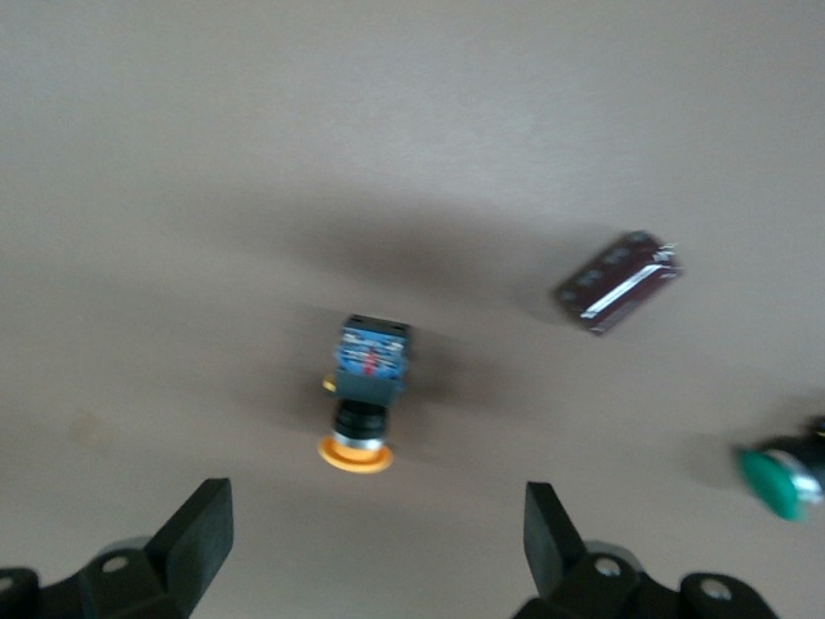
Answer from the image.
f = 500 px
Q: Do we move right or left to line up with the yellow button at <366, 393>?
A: Hmm, left.
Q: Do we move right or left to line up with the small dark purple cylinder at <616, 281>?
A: Hmm, right.
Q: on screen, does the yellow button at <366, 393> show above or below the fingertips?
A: The yellow button at <366, 393> appears above the fingertips in the photo.
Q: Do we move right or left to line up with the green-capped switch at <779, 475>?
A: Hmm, right.
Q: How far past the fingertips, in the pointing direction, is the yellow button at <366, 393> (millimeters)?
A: 93 millimeters ahead.
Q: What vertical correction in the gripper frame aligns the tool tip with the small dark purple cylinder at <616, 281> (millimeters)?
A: The gripper should go 65 millimeters up.
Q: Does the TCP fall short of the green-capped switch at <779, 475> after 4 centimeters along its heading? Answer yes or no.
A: yes
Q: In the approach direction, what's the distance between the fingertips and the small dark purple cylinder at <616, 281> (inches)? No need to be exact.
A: Approximately 3 inches.
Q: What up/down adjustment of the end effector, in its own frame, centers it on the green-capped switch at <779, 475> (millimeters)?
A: It's 37 millimeters down in the gripper's frame.
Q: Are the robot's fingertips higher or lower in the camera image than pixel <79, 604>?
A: In the camera image, the robot's fingertips appear higher than pixel <79, 604>.
